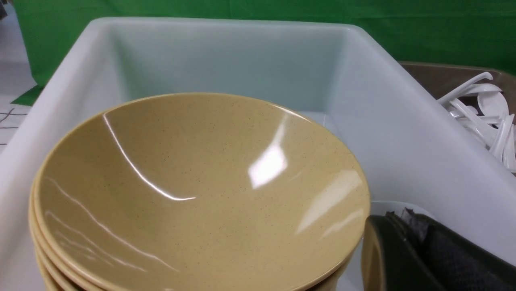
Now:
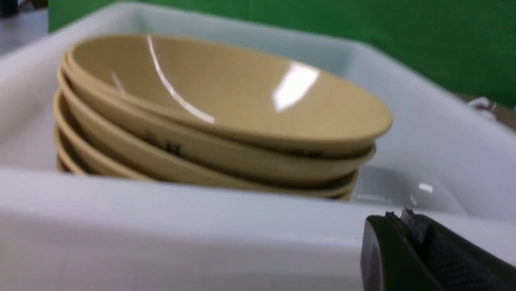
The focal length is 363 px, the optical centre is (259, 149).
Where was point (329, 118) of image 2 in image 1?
[313, 168]
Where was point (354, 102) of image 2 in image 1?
[336, 154]
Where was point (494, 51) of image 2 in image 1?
[498, 15]
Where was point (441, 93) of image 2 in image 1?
[433, 104]
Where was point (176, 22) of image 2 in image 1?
[154, 34]
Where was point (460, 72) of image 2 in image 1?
[462, 41]
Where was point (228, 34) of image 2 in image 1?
[210, 38]
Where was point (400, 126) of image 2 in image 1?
[394, 133]
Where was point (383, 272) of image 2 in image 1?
on the gripper
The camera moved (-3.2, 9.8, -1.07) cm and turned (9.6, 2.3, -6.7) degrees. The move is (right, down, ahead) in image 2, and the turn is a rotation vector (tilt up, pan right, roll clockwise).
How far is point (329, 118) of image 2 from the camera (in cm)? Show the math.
Same point in image 1: (313, 168)
Lens distortion: small
Corrected for the turn = (313, 168) rotated by (-9.6, -2.3, 6.7) degrees = (293, 235)
Disparity in y = 235 - 118 = 117 px
Pixels from centre = 235 - 149 = 86 px
Depth = (focal length * move down - pixels from centre * move ahead) / disparity = (363 * 9.8 - 86 * (-1.07)) / 117 = (3557.4 - (-92.02)) / 117 = 3649.42 / 117 = 31.2 cm
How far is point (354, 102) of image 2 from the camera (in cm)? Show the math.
Same point in image 1: (336, 154)
Lens distortion: small
Corrected for the turn = (336, 154) rotated by (-9.6, -2.3, 6.7) degrees = (317, 223)
Disparity in y = 223 - 102 = 121 px
Pixels from centre = 223 - 149 = 74 px
Depth = (focal length * move down - pixels from centre * move ahead) / disparity = (363 * 9.8 - 74 * (-1.07)) / 121 = (3557.4 - (-79.18)) / 121 = 3636.58 / 121 = 30.1 cm
